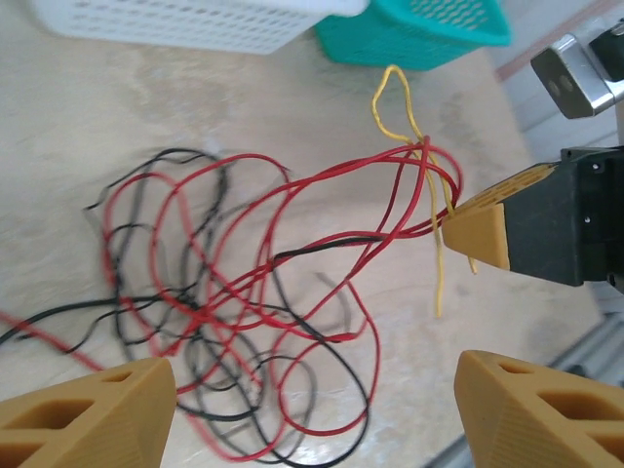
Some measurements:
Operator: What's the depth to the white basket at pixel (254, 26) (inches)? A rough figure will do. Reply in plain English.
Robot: About 12 inches from the camera.
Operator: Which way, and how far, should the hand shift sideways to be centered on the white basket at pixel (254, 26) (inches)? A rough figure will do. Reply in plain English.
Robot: Maybe 2 inches left.
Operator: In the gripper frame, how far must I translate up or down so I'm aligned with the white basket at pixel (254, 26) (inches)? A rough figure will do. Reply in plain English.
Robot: Shift 3 inches up to line up.
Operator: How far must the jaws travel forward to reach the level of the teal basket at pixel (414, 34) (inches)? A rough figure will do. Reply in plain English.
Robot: Something like 14 inches.
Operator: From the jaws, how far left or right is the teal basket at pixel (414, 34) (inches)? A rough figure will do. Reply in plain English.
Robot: That's 4 inches right.
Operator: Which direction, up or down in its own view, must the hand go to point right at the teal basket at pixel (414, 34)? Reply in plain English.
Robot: Should be up.
